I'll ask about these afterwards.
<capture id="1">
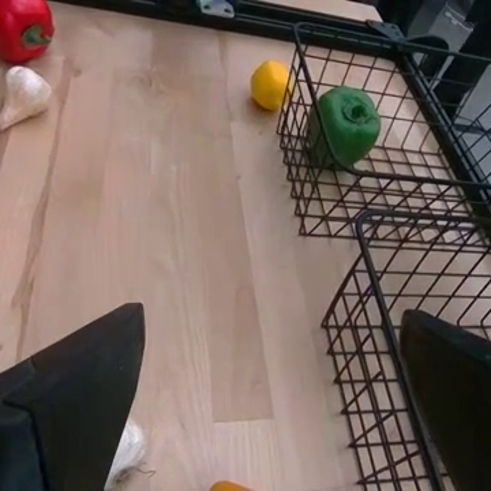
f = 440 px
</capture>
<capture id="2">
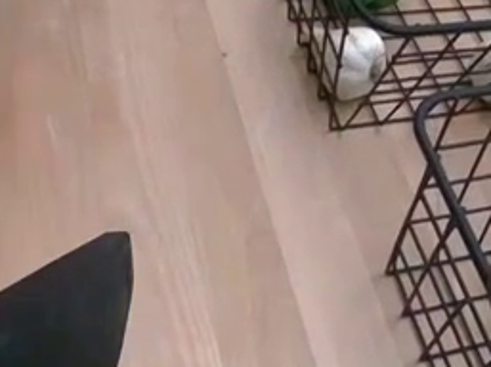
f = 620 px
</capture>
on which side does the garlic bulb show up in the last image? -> right
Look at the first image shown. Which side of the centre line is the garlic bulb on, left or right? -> left
